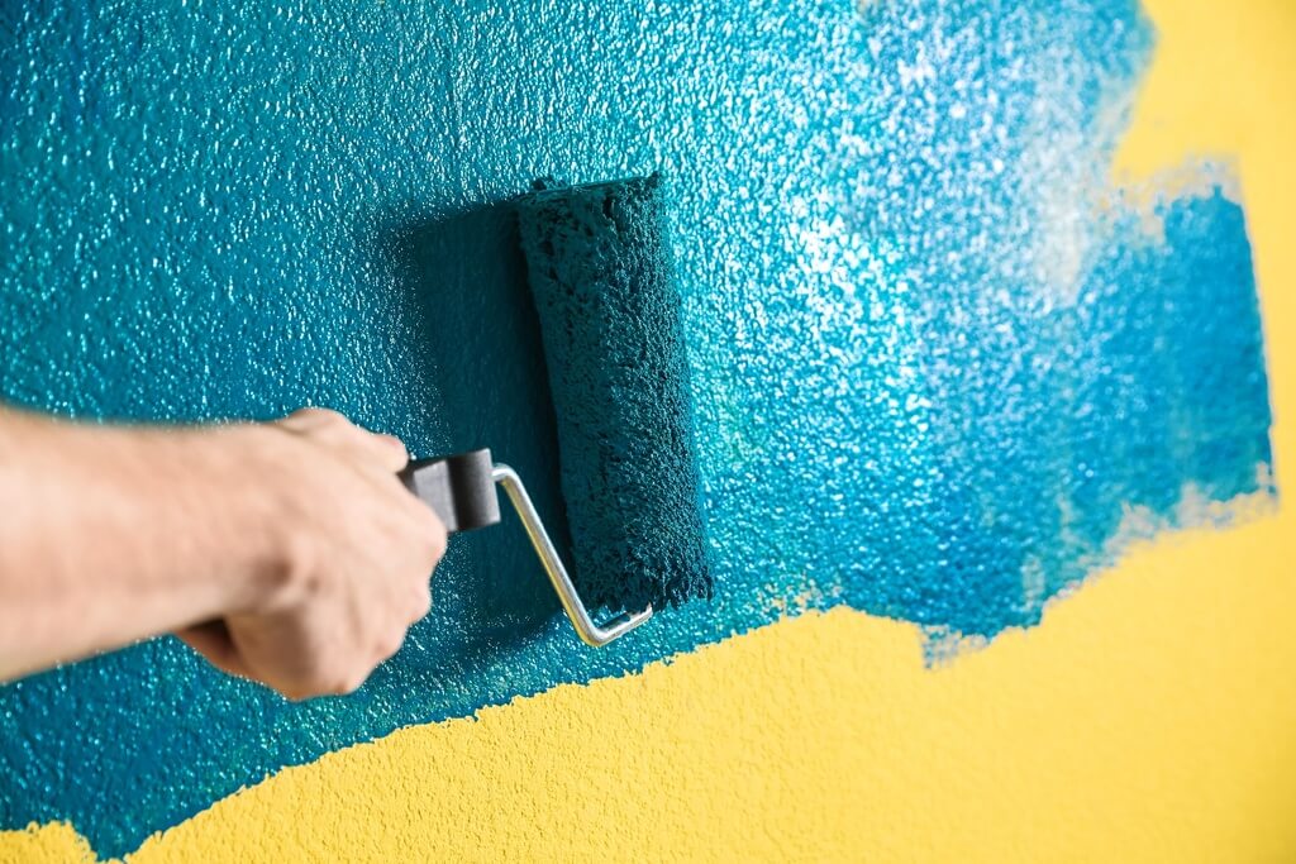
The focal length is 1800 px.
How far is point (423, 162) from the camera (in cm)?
81.8
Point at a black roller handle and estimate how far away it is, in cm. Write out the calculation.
Location: (456, 488)
Edges: (406, 466), (498, 507)
Size in the image = √((498 - 406)² + (507 - 466)²) = 101 px
Real size ≈ 3.8 cm
Distance from the camera = focal length × real size / size in the image = 1800 × 3.8 / 101 = 67.7 cm
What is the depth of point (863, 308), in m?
1.006
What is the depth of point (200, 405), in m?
0.747
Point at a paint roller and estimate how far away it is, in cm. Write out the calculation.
Location: (599, 413)
Edges: (599, 182), (603, 641)
Size in the image = √((603 - 599)² + (641 - 182)²) = 459 px
Real size ≈ 20.7 cm
Distance from the camera = focal length × real size / size in the image = 1800 × 20.7 / 459 = 81.2 cm
